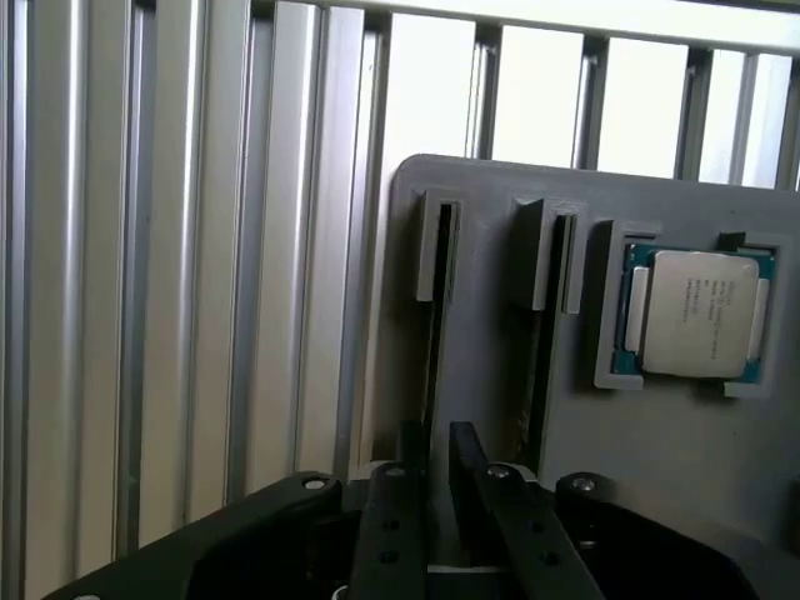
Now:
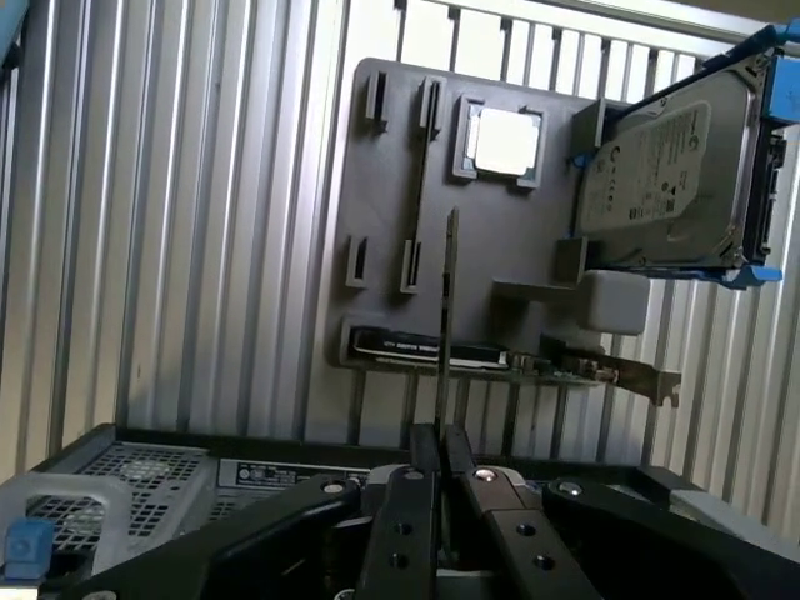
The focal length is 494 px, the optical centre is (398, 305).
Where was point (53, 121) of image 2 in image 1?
out of view
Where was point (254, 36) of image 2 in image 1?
[202, 122]
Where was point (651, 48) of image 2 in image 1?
out of view
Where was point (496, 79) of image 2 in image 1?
[674, 171]
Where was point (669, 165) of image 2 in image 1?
out of view
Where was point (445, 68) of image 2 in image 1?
[573, 156]
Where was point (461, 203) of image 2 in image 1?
[604, 423]
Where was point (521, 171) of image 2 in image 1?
[736, 371]
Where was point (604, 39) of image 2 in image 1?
out of view
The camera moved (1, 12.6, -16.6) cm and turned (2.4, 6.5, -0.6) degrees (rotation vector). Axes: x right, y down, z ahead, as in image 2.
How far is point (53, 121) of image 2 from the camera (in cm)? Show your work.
Same point in image 1: out of view, so can't triangulate
Depth ≈ 32.0 cm
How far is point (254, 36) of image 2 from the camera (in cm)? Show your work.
Same point in image 1: (202, 122)
Lens distortion: small
With the camera's turn undone = (202, 122) rotated by (-2.4, -6.5, 0.6) degrees = (139, 134)
Shift in x = 139 - 254 = -115 px
Pixels from centre = 139 - 398 = -259 px
Depth = (focal length * move right - pixels from centre * move ahead) / shift = (494 * 1 - (-259) * (-16.6)) / (-115) = (494 - 4299.4) / (-115) = -3805.4 / (-115) = 33.1 cm
